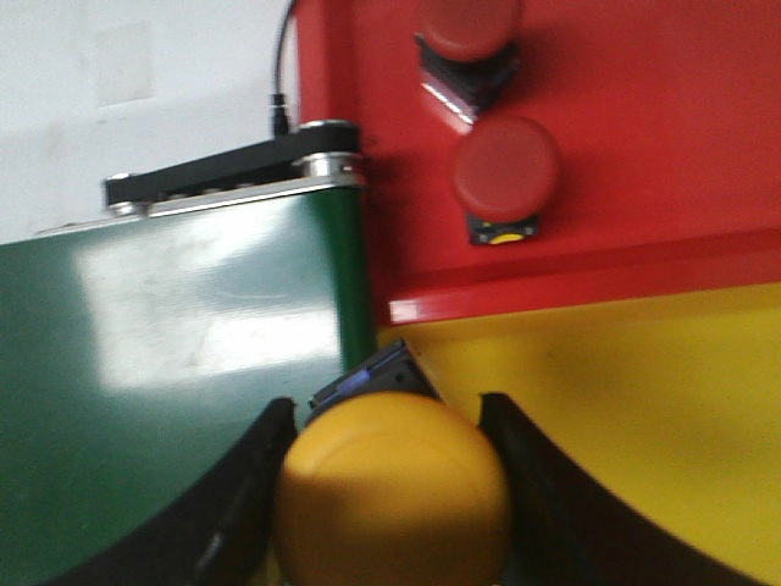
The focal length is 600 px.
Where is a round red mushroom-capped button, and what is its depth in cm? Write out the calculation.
Location: (505, 161)
Opposite edges: (452, 169), (558, 169)
Size in pixels = 558 − 452 = 106 px
Real size ≈ 3.6 cm
Depth = focal length × real size / size in pixels = 600 × 3.6 / 106 = 20.4 cm
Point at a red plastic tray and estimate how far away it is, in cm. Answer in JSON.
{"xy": [657, 94], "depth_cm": 27.8}
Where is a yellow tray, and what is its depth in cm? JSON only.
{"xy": [657, 390], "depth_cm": 26.9}
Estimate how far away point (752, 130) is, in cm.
27.1
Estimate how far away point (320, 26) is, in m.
0.270
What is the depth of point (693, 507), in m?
0.264
